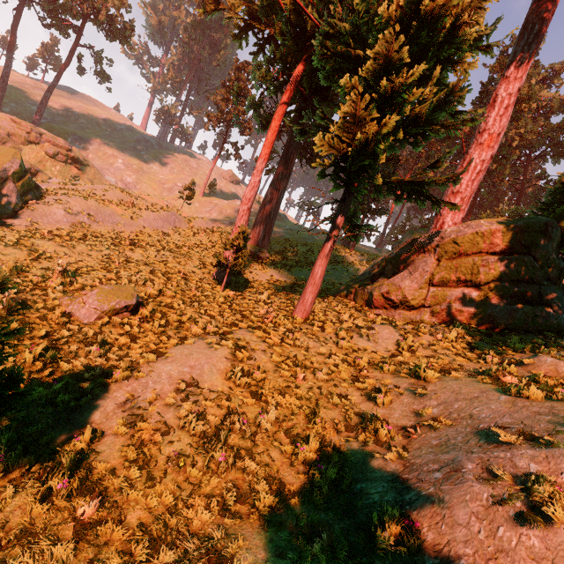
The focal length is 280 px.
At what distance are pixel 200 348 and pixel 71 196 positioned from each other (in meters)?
17.6

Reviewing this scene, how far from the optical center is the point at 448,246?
43.9 feet

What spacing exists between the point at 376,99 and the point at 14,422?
41.6 ft

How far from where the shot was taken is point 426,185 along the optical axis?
38.7 feet

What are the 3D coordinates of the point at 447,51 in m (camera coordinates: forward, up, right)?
(9.68, 7.91, 5.67)

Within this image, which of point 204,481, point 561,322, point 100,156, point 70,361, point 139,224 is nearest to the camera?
point 204,481

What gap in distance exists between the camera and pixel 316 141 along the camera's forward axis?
995cm

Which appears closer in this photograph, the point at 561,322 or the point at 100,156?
the point at 561,322

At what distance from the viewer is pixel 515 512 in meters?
3.41

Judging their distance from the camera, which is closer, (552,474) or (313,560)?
(313,560)

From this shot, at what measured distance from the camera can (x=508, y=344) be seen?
34.4 feet

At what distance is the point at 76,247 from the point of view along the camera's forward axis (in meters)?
14.3

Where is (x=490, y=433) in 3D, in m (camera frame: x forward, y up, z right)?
(4.71, -2.53, 3.48)

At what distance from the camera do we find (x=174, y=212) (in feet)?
84.4

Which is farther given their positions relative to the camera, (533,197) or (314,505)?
(533,197)

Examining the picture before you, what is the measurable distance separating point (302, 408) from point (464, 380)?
3.95 m

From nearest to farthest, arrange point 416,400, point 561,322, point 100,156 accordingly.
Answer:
point 416,400 → point 561,322 → point 100,156

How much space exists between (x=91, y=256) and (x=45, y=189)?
39.5 ft

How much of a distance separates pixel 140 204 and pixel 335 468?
89.4ft

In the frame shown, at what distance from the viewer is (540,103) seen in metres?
43.5

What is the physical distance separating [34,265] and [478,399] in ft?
52.1

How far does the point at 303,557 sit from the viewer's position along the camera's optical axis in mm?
3387

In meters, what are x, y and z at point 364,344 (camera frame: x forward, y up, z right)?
(9.81, -2.16, 2.87)
